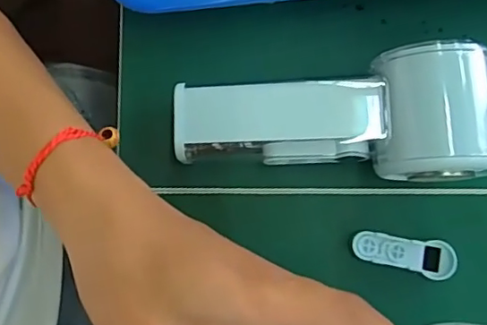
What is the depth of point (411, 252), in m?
0.27
